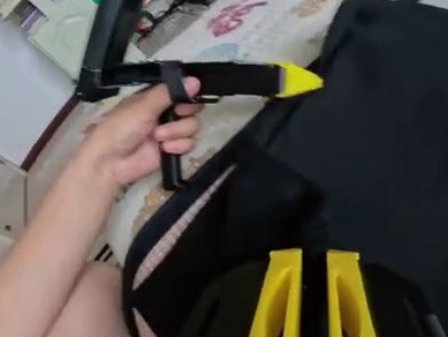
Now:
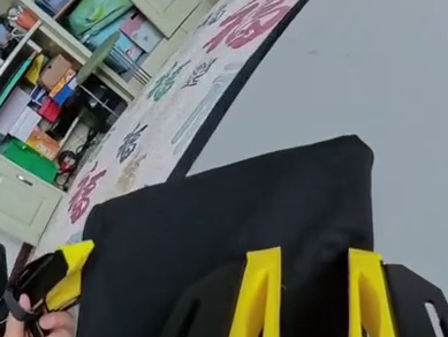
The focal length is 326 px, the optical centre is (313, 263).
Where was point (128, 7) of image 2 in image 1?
out of view
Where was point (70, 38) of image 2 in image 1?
out of view
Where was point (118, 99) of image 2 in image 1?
out of view
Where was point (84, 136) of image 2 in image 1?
[169, 3]
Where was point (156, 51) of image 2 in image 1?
out of view
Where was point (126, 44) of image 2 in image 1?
out of view
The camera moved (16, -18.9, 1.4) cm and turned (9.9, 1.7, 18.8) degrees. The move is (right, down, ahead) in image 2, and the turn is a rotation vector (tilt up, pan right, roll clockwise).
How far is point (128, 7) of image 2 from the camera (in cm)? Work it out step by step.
Match in image 1: out of view, so can't triangulate
Estimated depth ≈ 185.4 cm
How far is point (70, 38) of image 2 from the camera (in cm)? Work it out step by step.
Match in image 1: out of view, so can't triangulate
Estimated depth ≈ 164.6 cm
